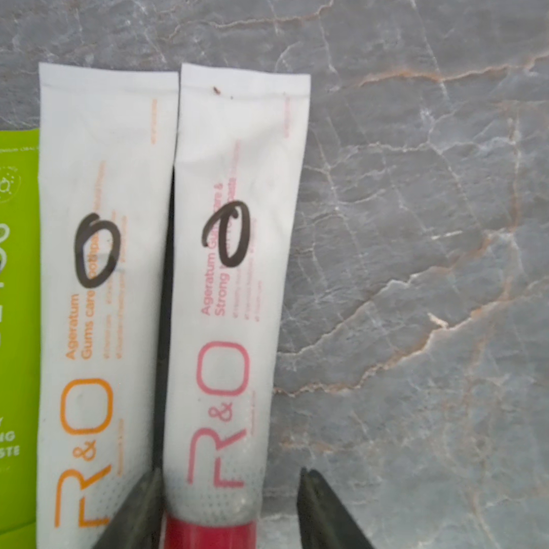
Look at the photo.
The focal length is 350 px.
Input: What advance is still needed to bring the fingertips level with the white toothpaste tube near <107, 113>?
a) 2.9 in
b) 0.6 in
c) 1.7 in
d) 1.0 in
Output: a
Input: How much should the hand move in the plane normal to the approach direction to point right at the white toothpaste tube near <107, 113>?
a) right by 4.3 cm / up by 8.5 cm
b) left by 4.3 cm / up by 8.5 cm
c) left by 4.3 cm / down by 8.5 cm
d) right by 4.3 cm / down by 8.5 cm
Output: b
